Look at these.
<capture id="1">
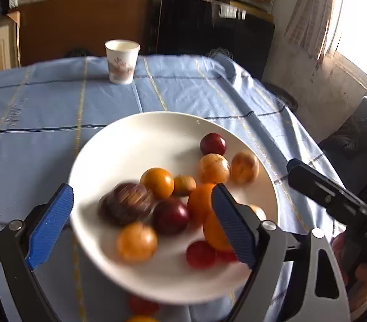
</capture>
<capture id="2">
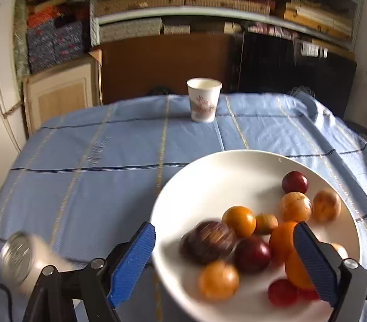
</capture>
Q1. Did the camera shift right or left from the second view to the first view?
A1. Right.

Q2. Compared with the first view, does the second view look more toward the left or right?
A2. Left.

